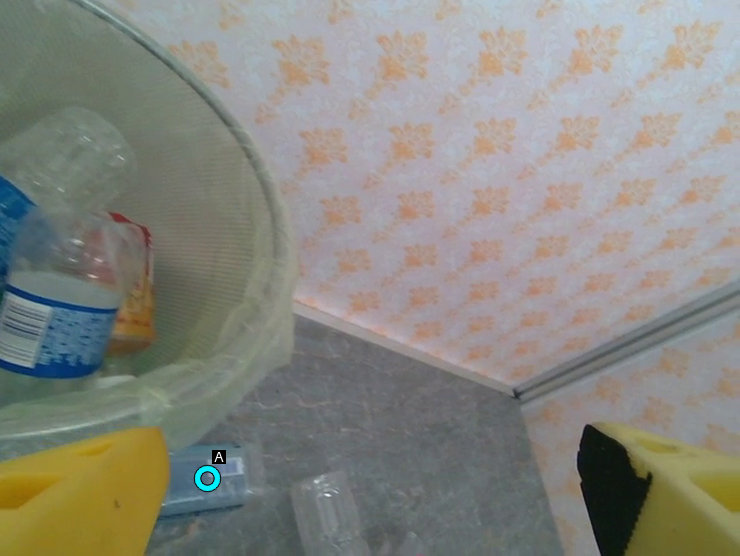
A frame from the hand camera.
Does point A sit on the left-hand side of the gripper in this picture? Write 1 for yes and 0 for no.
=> 1
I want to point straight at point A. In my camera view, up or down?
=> Down.
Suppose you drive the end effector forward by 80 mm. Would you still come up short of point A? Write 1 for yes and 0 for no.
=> 1
